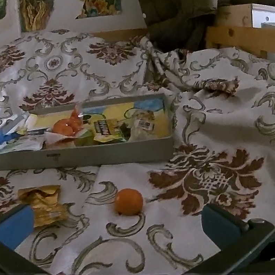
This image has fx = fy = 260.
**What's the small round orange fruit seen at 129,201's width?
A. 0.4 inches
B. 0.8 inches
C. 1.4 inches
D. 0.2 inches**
C. 1.4 inches

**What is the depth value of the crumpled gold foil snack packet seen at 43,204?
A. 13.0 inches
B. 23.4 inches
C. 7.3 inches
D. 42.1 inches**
A. 13.0 inches

